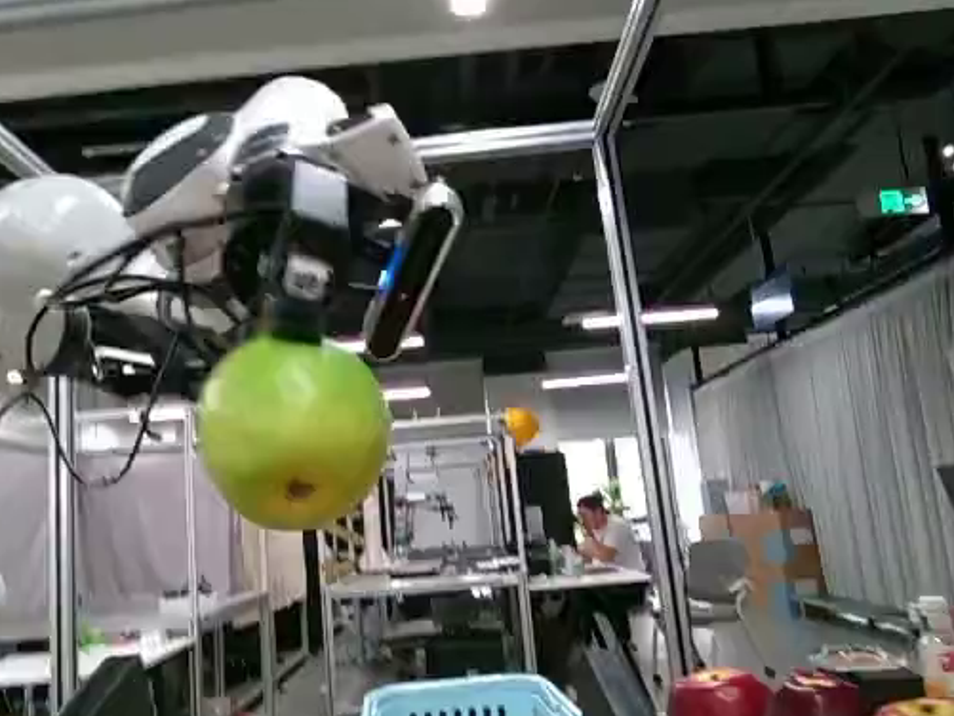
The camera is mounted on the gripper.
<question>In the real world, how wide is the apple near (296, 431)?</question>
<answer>That'd be about 9.0 cm.</answer>
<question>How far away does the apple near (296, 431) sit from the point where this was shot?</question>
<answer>It's roughly 32.7 cm from the lens.</answer>
